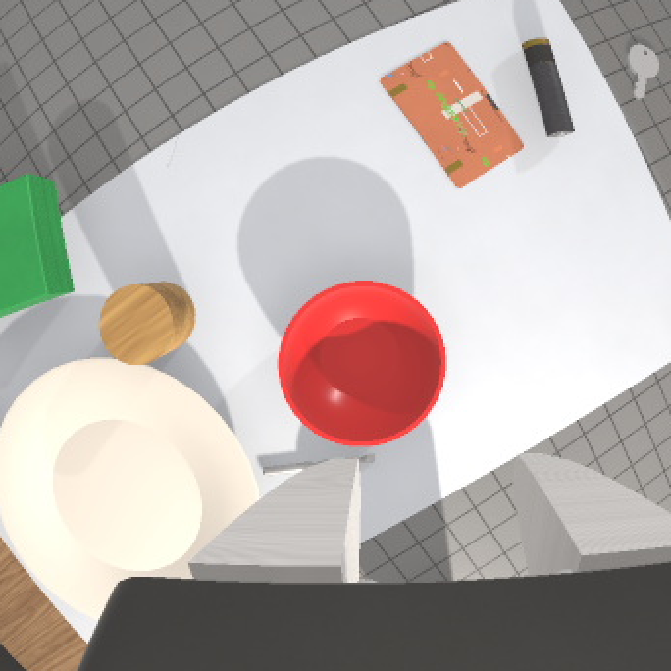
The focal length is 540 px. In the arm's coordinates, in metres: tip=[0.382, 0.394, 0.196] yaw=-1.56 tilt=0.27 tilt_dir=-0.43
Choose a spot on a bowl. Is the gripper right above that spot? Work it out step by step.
Bowl: pixel (361, 363)
Going straight down, the gripper lands at: (377, 362)
Offset right in the picture: about -0.010 m
Offset up in the picture: about -0.001 m
Picture right, in the arm's axes = (cos(yaw), sin(yaw)) = (cos(-1.56), sin(-1.56)) = (0.011, -1.000)
Picture up, in the arm's axes = (-sin(yaw), cos(yaw)) = (1.000, 0.011)
Move = offset right * picture right + offset up * picture up = -0.010 * (0.011, -1.000) + (-0.001) * (1.000, 0.011) = (-0.001, 0.010) m
Goal = tip + move = (0.382, 0.394) + (-0.001, 0.010) = (0.381, 0.404) m
Distance to move = sqrt((-0.001)^2 + 0.010^2) = 0.010 m
Lined up (within 0.02 m)? 0.010 < 0.02, so yes
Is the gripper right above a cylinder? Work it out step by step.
Cylinder: pixel (146, 320)
Going straight down, the gripper lands at: (377, 362)
Offset right in the picture: about -0.126 m
Offset up in the picture: about 0.036 m
Picture right, in the arm's axes = (cos(yaw), sin(yaw)) = (cos(-1.56), sin(-1.56)) = (0.011, -1.000)
Picture up, in the arm's axes = (-sin(yaw), cos(yaw)) = (1.000, 0.011)
Move = offset right * picture right + offset up * picture up = -0.126 * (0.011, -1.000) + 0.036 * (1.000, 0.011) = (0.035, 0.126) m
Goal = tip + move = (0.382, 0.394) + (0.035, 0.126) = (0.417, 0.520) m
Distance to move = sqrt(0.035^2 + 0.126^2) = 0.131 m
Lined up (within 0.02 m)? 0.131 >= 0.02, so no
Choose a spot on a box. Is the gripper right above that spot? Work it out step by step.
Box: pixel (2, 252)
Going straight down, the gripper lands at: (377, 362)
Offset right in the picture: about -0.222 m
Offset up in the picture: about 0.085 m
Picture right, in the arm's axes = (cos(yaw), sin(yaw)) = (cos(-1.56), sin(-1.56)) = (0.011, -1.000)
Picture up, in the arm's axes = (-sin(yaw), cos(yaw)) = (1.000, 0.011)
Move = offset right * picture right + offset up * picture up = -0.222 * (0.011, -1.000) + 0.085 * (1.000, 0.011) = (0.083, 0.223) m
Goal = tip + move = (0.382, 0.394) + (0.083, 0.223) = (0.465, 0.617) m
Distance to move = sqrt(0.083^2 + 0.223^2) = 0.238 m
Lined up (within 0.02 m)? 0.238 >= 0.02, so no
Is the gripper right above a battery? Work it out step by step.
Battery: pixel (548, 87)
Going straight down, the gripper lands at: (377, 362)
Offset right in the picture: about 0.107 m
Offset up in the picture: about 0.173 m
Picture right, in the arm's axes = (cos(yaw), sin(yaw)) = (cos(-1.56), sin(-1.56)) = (0.011, -1.000)
Picture up, in the arm's axes = (-sin(yaw), cos(yaw)) = (1.000, 0.011)
Move = offset right * picture right + offset up * picture up = 0.107 * (0.011, -1.000) + 0.173 * (1.000, 0.011) = (0.174, -0.105) m
Goal = tip + move = (0.382, 0.394) + (0.174, -0.105) = (0.556, 0.289) m
Distance to move = sqrt(0.174^2 + (-0.105)^2) = 0.203 m
Lined up (within 0.02 m)? 0.203 >= 0.02, so no
